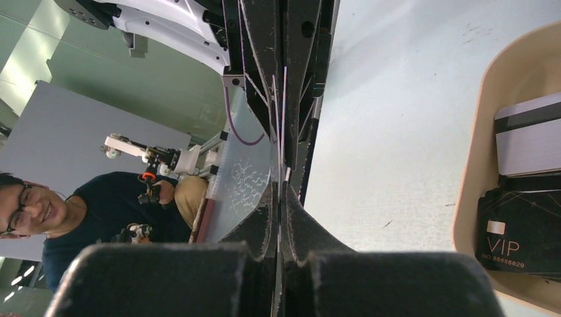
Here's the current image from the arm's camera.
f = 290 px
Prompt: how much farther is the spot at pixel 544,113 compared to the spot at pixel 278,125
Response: 4 centimeters

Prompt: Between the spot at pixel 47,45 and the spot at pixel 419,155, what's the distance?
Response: 209 centimeters

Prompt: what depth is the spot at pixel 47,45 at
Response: 162 centimeters

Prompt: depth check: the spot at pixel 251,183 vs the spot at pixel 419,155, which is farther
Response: The spot at pixel 251,183

